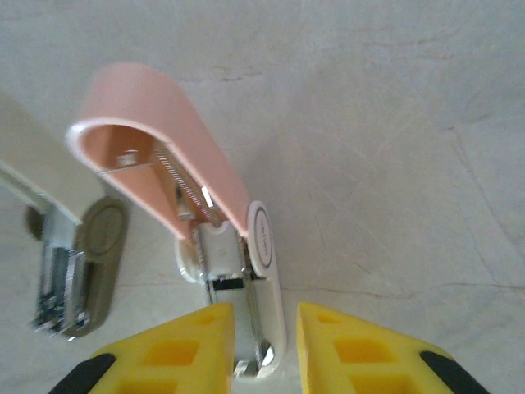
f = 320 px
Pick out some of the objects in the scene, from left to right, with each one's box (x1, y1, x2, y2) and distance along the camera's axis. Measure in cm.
- beige stapler: [0, 96, 128, 338]; 11.5 cm
- pink stapler: [67, 63, 286, 379]; 6.4 cm

